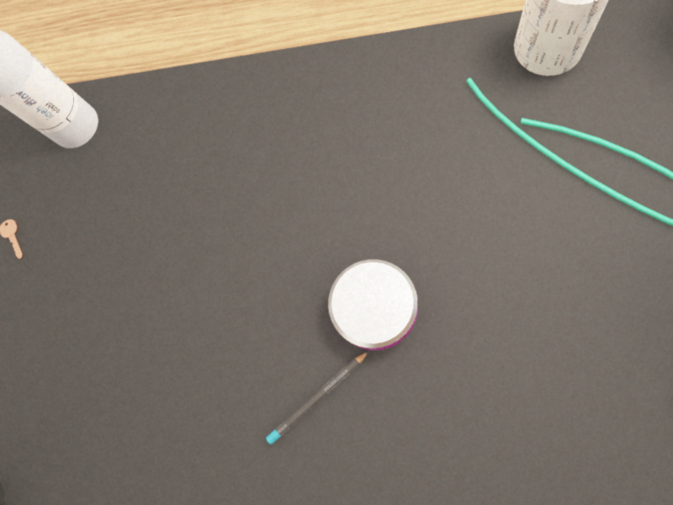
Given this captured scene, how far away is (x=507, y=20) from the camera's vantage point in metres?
0.607

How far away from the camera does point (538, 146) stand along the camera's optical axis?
56.0 centimetres

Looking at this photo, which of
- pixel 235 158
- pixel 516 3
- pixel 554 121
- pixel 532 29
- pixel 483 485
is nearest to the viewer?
pixel 483 485

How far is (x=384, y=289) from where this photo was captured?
1.695ft

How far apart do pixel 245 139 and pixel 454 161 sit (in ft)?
0.768

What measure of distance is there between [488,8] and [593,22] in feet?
4.141

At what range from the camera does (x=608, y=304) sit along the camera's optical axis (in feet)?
1.697

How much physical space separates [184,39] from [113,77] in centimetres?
122.3

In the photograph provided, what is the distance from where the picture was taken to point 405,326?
1.659 ft

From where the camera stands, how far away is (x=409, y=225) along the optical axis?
565mm

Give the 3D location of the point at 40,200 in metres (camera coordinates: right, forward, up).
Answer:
(-0.345, 0.637, 0.060)

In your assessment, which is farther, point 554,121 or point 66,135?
point 66,135

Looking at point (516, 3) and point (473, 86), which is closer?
point (473, 86)

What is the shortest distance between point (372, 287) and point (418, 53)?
27.9cm

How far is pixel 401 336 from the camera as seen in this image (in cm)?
50.7

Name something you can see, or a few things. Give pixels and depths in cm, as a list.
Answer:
- pencil (315,399): 52.7 cm

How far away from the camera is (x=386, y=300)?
514 mm

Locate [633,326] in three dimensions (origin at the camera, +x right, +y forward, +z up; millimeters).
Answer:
(278, 509, -69)
